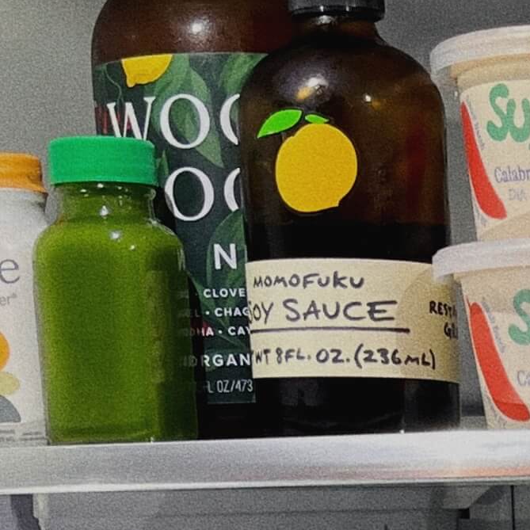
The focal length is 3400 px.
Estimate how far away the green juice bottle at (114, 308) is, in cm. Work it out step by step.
Opposite edges: (98, 135), (123, 442)
Physical size ≈ 10.5 cm
Size in pixels = √((123 - 98)² + (442 - 135)²) = 308 px
Distance from the camera = focal length × physical size / size in pixels = 3400 × 10.5 / 308 = 115.9 cm
